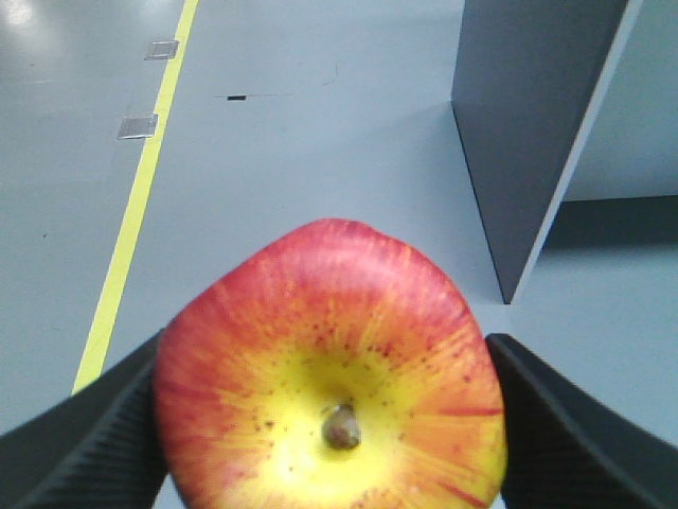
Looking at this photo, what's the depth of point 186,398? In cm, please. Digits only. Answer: 10.0
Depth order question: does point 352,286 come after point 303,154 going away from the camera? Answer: No
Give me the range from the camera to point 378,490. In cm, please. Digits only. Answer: 9.6
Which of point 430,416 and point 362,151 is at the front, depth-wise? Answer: point 430,416
